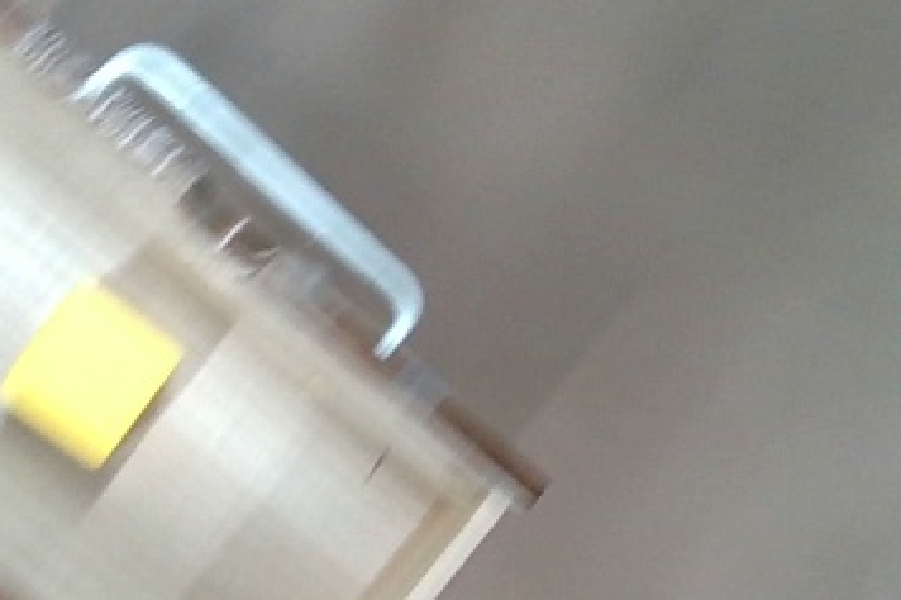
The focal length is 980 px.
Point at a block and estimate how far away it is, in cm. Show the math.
Position in the image: (92, 370)
Edge pixels: (35, 335), (143, 414)
Size in pixels = sqrt((143 - 35)**2 + (414 - 335)**2) = 134 px
Physical size ~ 5.6 cm
Depth = focal length * physical size / size in pixels = 980 * 5.6 / 134 = 41.0 cm
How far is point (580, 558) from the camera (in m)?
0.590
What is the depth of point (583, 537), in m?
0.589
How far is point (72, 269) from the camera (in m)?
0.432
